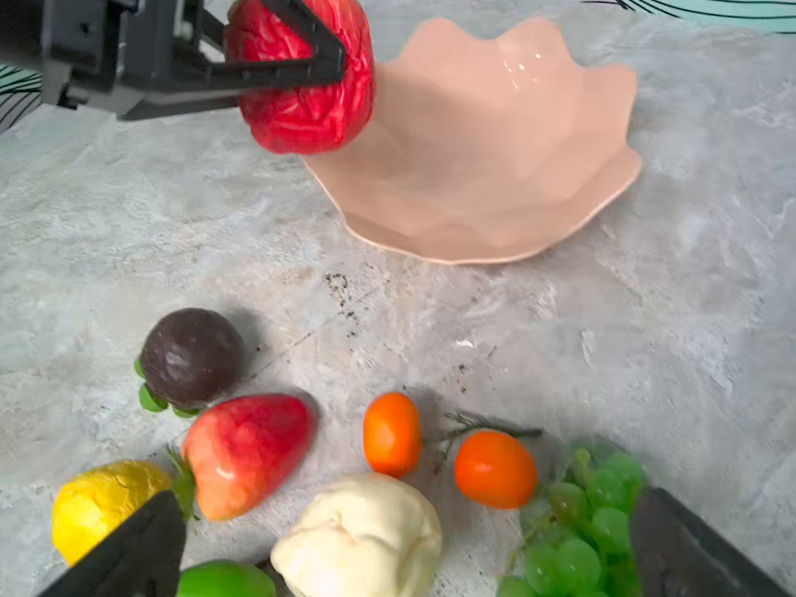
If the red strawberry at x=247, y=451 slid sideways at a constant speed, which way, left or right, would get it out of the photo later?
right
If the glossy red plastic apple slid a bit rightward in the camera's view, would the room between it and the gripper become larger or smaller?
smaller
